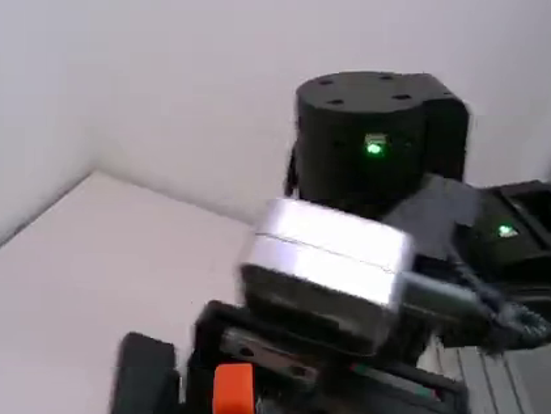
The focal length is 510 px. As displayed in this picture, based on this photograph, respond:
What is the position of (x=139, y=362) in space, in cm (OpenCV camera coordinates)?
(-4.6, 5.2, 16.6)

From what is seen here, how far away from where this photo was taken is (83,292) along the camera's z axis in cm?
68.1

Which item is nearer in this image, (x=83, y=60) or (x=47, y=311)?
(x=47, y=311)

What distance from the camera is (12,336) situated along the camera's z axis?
0.580 meters

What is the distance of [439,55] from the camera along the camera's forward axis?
815 mm

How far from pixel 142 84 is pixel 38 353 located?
0.511 meters

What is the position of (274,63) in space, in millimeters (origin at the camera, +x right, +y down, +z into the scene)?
(-4, -233, 856)

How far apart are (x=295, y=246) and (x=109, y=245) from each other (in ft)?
2.334

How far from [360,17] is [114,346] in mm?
598

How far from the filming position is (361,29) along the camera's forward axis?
0.815m

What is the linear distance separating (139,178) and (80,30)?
292mm

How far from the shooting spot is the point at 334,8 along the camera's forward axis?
0.810m

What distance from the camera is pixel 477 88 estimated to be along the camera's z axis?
2.707 feet

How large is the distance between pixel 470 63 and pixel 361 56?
164mm

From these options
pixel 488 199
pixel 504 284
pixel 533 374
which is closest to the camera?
pixel 504 284

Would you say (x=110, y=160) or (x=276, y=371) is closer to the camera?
(x=276, y=371)

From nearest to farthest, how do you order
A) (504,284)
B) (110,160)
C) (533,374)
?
(504,284) → (533,374) → (110,160)

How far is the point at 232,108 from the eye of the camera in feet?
2.947

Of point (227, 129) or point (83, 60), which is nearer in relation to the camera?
point (83, 60)

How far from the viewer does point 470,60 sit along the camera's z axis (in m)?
0.811

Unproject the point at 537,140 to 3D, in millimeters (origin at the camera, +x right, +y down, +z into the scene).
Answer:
(415, -104, 843)

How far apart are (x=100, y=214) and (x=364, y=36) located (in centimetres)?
51.8

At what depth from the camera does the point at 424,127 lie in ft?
0.727
